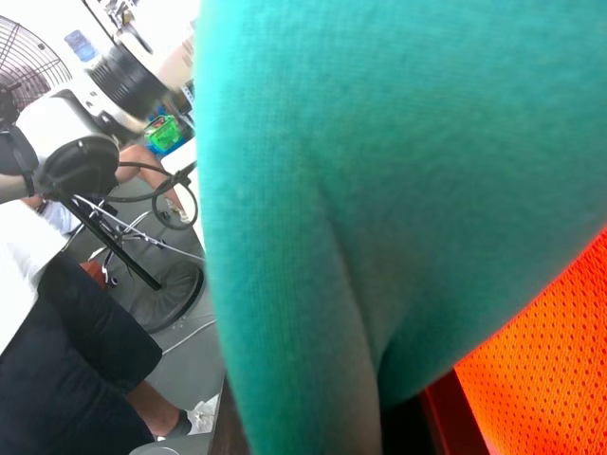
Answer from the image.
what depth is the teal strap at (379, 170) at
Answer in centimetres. about 5.4 centimetres
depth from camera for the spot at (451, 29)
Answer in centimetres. about 5.1 centimetres
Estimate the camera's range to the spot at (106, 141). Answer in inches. about 11.5 inches
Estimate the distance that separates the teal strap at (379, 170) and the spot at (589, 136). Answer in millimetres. about 30 millimetres
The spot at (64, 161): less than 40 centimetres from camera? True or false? true
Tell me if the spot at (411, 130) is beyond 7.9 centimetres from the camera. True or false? false
